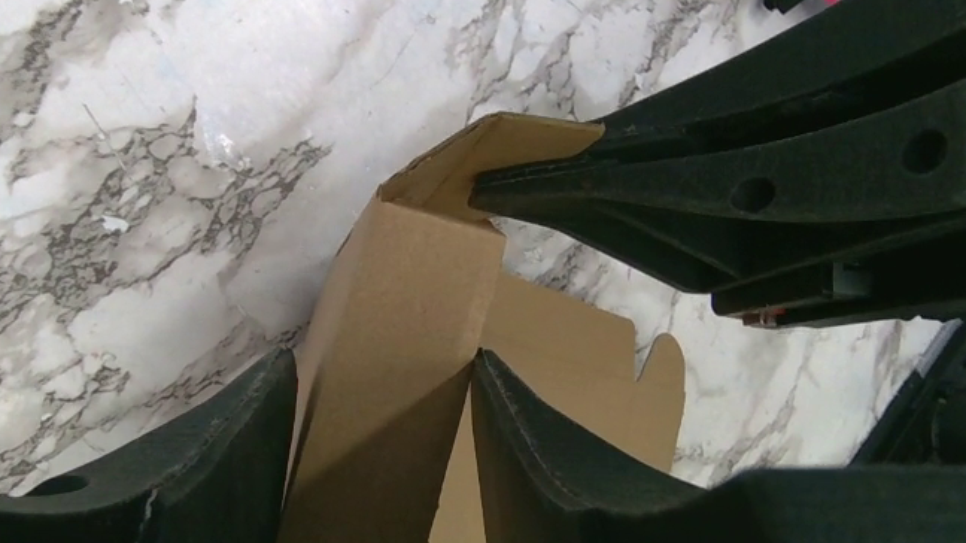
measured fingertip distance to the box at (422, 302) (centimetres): 2
